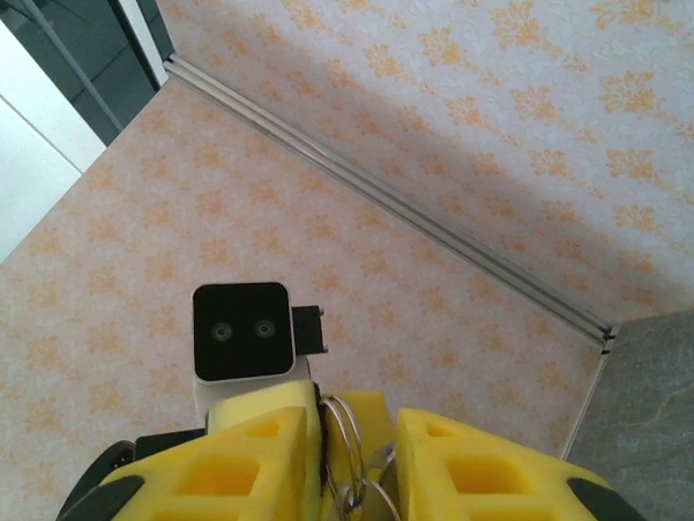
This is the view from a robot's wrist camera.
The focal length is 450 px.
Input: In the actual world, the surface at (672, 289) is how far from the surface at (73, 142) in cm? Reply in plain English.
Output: Straight-line distance, the surface at (672, 289) to the surface at (73, 142): 260.8 centimeters.
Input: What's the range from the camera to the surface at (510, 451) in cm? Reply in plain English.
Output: Looking through the camera, the surface at (510, 451) is about 7.1 centimeters away.
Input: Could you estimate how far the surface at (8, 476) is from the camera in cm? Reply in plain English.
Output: The picture puts the surface at (8, 476) at a depth of 67.1 centimeters.
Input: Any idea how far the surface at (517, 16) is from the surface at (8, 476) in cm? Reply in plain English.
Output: Measured point to point, the surface at (517, 16) and the surface at (8, 476) are 89.5 centimeters apart.
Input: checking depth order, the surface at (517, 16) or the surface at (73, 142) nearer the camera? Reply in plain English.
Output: Between the surface at (517, 16) and the surface at (73, 142), the one closer to the camera is the surface at (517, 16).
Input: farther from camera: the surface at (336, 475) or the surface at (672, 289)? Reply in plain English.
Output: Between the surface at (336, 475) and the surface at (672, 289), the one lying at greater depth is the surface at (672, 289).
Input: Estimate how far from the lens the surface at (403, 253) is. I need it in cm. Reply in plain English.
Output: The range from the camera to the surface at (403, 253) is 82.5 centimeters.
